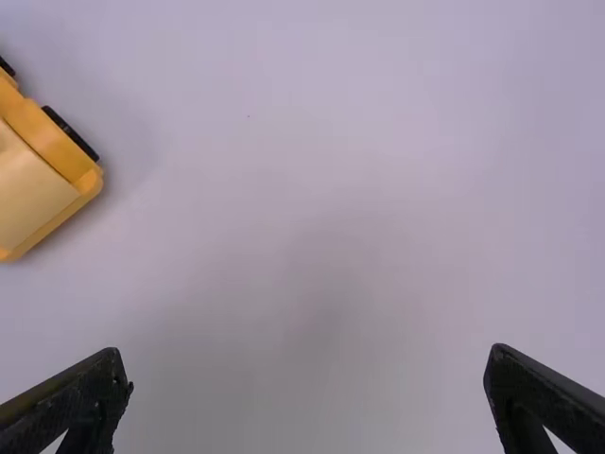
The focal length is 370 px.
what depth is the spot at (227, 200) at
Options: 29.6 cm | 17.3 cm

17.3 cm

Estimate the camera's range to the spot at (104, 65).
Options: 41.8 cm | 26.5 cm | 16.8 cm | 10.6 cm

16.8 cm

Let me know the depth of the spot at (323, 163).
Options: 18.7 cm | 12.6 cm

18.7 cm

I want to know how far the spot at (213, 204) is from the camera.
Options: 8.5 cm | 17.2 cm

17.2 cm

